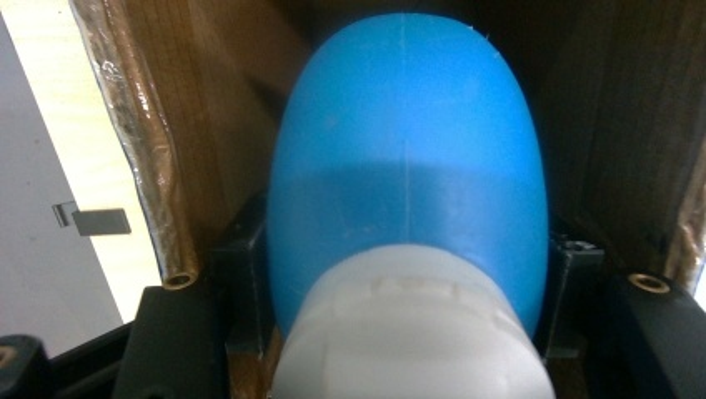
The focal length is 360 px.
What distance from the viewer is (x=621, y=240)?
0.068m

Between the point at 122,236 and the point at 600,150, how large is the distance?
1.059 ft

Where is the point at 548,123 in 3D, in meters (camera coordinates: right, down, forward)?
(0.059, -0.023, 0.108)

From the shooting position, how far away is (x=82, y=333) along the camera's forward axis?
1191 mm

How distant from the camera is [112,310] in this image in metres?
1.140

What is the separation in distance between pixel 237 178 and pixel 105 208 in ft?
0.837

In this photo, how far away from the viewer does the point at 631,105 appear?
0.234 ft

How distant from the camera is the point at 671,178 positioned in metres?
0.061

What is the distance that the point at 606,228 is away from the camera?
0.236 feet

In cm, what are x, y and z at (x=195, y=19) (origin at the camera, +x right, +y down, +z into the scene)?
(-3.5, -4.0, 8.0)

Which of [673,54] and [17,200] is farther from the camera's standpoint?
[17,200]

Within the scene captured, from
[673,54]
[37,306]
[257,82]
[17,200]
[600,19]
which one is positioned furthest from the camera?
[37,306]

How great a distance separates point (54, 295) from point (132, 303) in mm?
1131

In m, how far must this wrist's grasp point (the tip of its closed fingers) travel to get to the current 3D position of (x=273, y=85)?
0.062

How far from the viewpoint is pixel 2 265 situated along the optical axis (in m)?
1.107

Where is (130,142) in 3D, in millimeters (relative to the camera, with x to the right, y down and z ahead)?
(-39, -10, 63)

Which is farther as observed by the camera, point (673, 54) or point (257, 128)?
point (257, 128)

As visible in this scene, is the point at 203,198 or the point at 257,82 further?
the point at 257,82

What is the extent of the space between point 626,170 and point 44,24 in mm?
325

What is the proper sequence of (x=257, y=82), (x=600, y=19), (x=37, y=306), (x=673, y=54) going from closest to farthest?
(x=673, y=54) → (x=600, y=19) → (x=257, y=82) → (x=37, y=306)

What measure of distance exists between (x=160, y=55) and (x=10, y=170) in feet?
4.252

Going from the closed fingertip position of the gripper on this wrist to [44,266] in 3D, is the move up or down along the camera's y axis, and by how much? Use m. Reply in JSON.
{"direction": "down", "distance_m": 0.198}

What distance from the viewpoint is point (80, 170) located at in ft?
0.894

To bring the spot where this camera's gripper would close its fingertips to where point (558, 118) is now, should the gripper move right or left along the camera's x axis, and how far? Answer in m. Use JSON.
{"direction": "right", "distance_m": 0.049}

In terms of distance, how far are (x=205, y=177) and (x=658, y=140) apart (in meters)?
0.090

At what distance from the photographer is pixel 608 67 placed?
0.257 ft

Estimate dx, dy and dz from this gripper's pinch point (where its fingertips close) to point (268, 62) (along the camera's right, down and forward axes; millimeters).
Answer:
(-40, -57, 15)
